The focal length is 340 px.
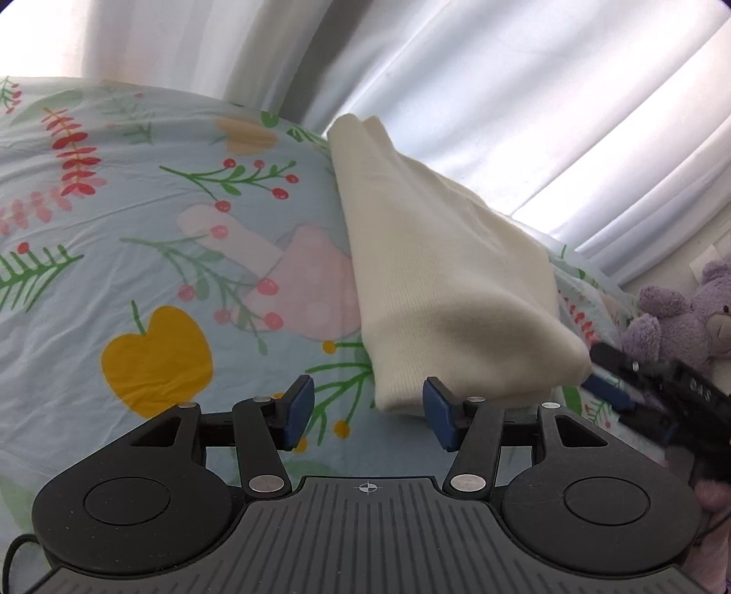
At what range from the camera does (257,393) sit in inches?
7.04

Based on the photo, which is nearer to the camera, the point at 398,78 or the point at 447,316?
the point at 447,316

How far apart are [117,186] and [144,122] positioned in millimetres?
78

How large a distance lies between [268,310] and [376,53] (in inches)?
11.67

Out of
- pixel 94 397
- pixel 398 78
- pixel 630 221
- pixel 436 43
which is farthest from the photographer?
pixel 630 221

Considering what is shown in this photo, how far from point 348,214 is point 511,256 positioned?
0.535 ft

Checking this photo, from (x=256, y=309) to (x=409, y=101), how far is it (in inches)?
12.23

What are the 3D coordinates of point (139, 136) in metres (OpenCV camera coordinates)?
(-0.194, -0.140, 0.218)

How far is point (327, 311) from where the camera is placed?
0.229m

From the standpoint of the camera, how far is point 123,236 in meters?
0.179

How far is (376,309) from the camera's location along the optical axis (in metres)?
0.212

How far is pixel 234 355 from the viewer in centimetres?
18.4

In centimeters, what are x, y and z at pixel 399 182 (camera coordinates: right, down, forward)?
(2.8, -10.2, 27.7)

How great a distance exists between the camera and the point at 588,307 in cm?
43.7

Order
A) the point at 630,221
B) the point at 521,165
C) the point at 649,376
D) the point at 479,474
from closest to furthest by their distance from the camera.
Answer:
the point at 479,474, the point at 649,376, the point at 521,165, the point at 630,221

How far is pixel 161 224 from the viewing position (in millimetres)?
200

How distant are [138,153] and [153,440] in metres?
0.248

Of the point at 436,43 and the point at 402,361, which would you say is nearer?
the point at 402,361

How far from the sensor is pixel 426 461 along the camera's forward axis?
20.7 centimetres

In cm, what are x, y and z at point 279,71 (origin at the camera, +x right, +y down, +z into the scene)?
(-9.5, -25.0, 30.0)

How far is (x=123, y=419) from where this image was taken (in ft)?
0.436

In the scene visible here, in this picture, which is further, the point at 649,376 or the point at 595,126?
the point at 595,126

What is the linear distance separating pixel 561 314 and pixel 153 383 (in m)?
0.445
